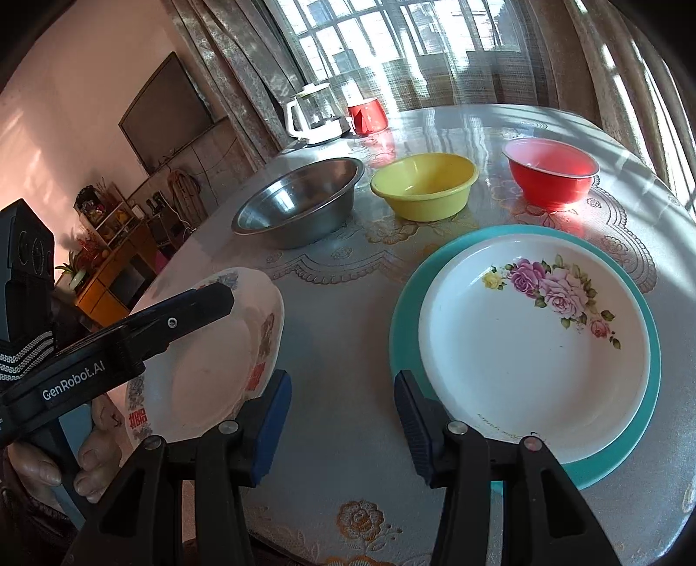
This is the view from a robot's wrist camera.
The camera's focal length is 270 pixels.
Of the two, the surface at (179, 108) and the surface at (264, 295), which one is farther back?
the surface at (179, 108)
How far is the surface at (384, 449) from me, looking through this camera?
about 137mm
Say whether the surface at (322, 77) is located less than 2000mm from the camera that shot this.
yes
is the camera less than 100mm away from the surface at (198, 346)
no
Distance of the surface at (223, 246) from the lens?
about 409mm
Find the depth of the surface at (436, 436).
about 73mm
